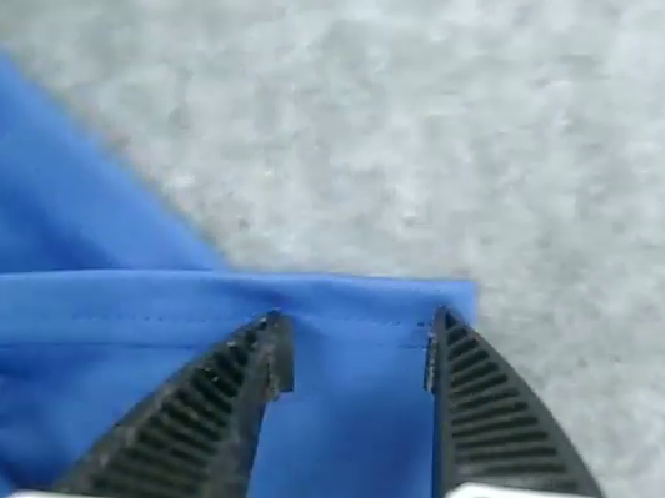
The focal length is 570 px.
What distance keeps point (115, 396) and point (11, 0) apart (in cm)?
8.4

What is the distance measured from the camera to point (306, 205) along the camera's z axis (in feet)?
0.405

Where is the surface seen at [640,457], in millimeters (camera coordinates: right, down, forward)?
(80, 54, 148)

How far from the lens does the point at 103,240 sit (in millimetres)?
117

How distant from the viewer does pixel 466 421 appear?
9.5 centimetres

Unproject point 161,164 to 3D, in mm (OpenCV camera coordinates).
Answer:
(-36, -18, 118)

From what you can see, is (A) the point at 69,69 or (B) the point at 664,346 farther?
(B) the point at 664,346

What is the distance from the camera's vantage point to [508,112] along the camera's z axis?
0.121m

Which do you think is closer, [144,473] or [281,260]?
[144,473]

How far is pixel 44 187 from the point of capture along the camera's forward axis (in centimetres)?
11.3

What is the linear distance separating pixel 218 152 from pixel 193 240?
1.9 centimetres

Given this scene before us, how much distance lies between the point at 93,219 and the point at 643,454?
0.146m

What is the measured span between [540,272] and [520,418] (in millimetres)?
46

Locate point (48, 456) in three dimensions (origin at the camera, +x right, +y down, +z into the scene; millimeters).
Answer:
(-65, 48, 130)

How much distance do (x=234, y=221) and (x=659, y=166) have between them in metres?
0.094

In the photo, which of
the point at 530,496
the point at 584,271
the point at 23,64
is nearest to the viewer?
the point at 530,496

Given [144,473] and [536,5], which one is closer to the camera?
[144,473]

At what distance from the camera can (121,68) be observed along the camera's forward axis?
0.113 meters

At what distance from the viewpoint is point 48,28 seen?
110mm

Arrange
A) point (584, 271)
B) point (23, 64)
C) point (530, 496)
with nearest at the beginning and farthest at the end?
point (530, 496) → point (23, 64) → point (584, 271)

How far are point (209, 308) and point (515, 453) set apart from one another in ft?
0.226

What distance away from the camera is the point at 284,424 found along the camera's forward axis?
0.436ft

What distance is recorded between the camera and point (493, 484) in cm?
8.2
